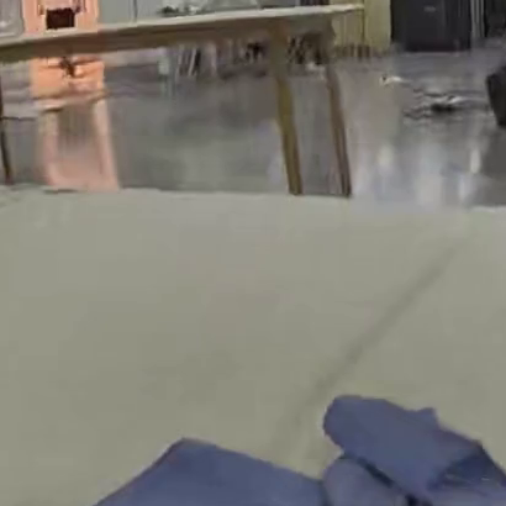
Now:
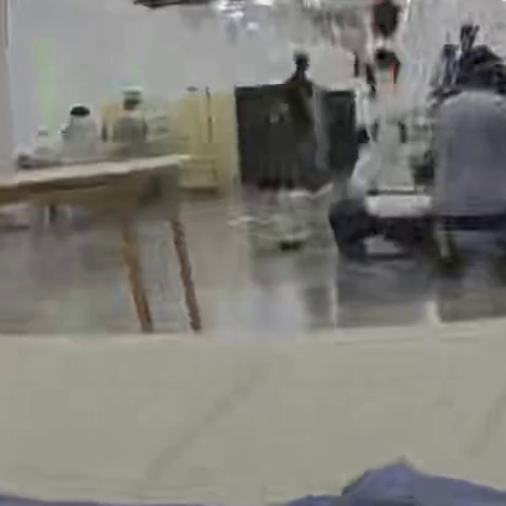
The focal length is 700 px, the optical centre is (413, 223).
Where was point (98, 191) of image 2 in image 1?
[243, 45]
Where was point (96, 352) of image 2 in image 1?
[246, 213]
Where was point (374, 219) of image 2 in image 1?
out of view
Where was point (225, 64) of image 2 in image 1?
out of view
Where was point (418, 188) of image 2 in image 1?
out of view
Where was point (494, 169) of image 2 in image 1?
out of view
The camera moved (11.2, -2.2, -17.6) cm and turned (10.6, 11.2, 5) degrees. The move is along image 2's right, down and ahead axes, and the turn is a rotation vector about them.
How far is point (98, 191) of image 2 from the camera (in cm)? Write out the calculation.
Same point in image 1: (243, 45)
Lens distortion: too large to triangulate
Depth ~ 195.2 cm
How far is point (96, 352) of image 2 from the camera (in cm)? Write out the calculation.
Same point in image 1: (246, 213)
Lens distortion: too large to triangulate
Depth ~ 114.6 cm
